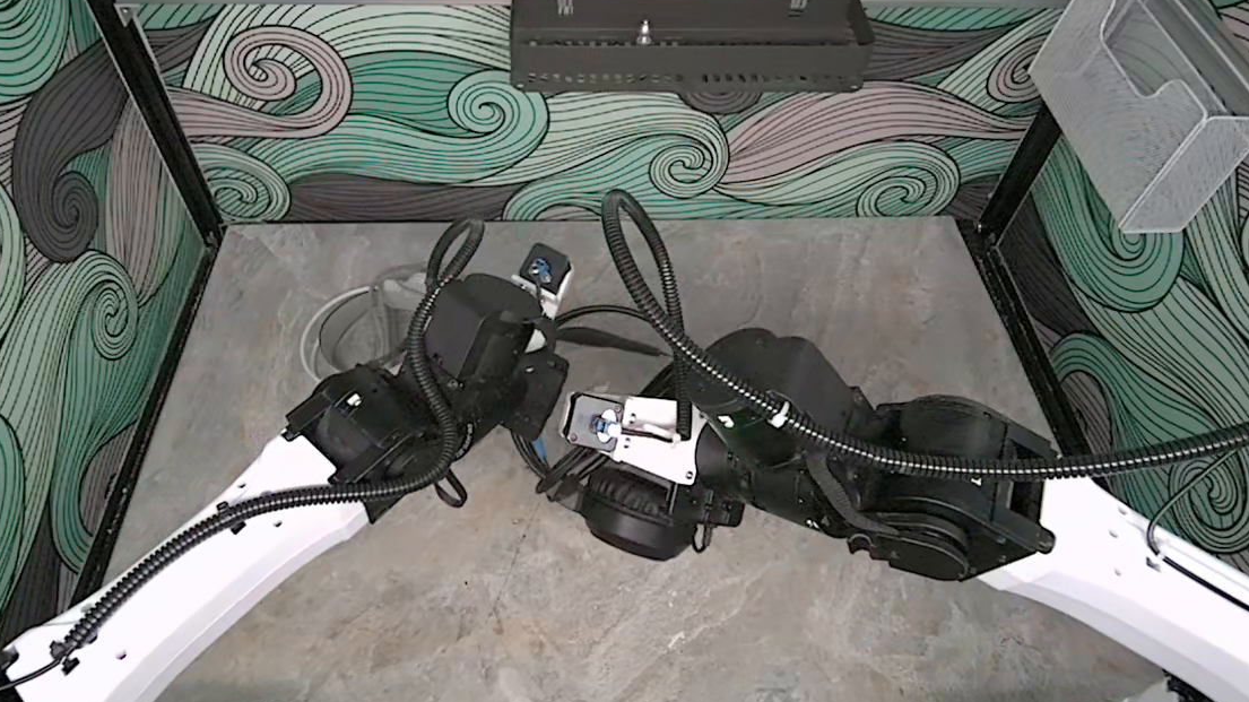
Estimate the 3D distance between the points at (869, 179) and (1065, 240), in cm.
27.2
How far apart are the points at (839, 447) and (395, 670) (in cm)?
61.7
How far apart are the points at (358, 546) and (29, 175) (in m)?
0.531
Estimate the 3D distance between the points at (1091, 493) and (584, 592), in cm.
57.8
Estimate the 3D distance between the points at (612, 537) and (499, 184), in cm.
67.9
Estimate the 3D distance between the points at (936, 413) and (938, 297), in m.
0.821
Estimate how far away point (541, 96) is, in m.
1.135
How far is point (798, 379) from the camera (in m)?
0.407
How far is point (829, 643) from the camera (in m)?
0.854
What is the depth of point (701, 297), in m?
1.175
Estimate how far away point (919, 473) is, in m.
0.404
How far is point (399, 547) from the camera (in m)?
0.920
